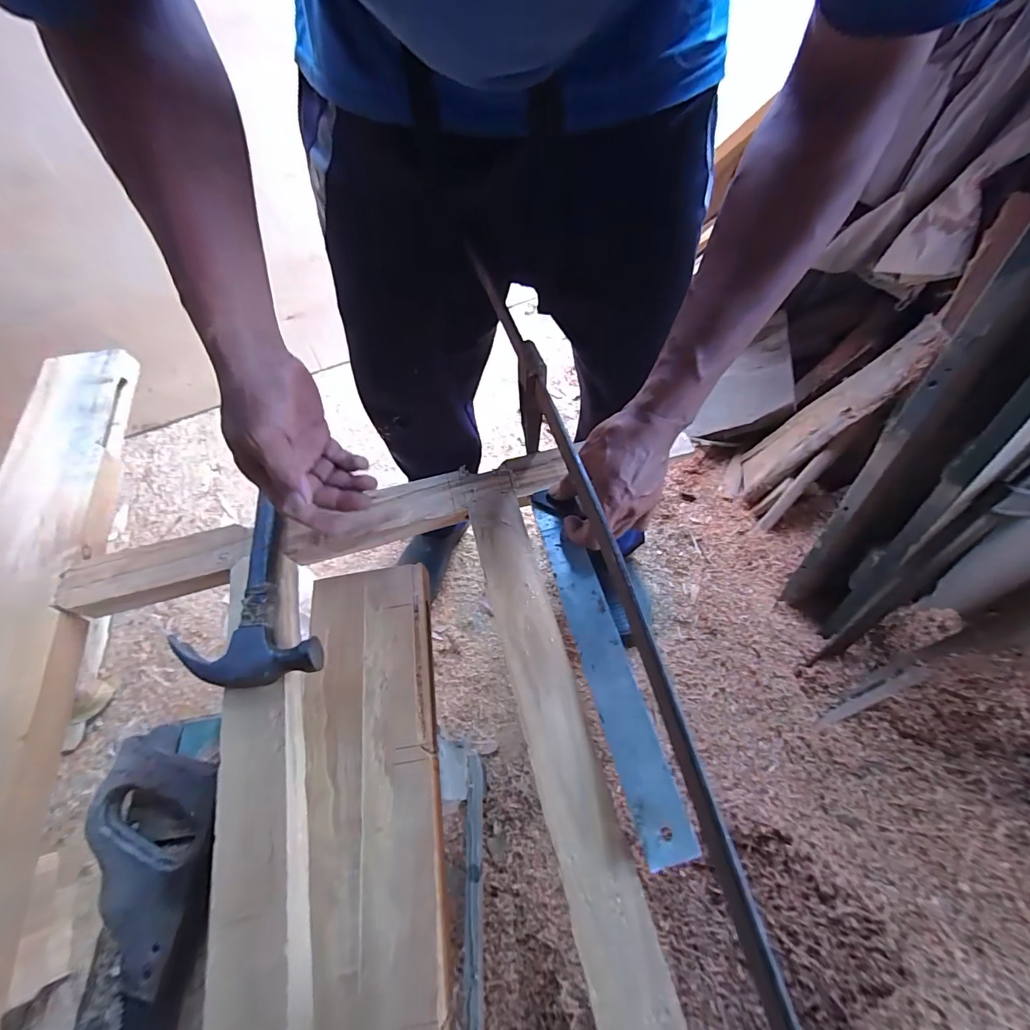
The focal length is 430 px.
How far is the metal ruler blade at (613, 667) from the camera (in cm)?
35.9
